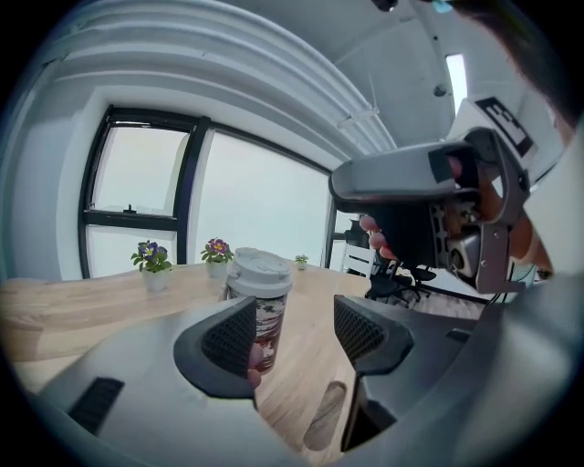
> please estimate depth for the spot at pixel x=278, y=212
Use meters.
1.5 m
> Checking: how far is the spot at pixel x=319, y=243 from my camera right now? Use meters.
1.9 m
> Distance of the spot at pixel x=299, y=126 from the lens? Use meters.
1.1 m
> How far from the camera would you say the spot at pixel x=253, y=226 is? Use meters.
1.3 m
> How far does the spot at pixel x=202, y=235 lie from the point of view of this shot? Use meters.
1.1 m
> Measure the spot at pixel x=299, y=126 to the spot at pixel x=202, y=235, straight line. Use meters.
1.3 m
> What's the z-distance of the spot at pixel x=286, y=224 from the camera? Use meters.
1.5 m
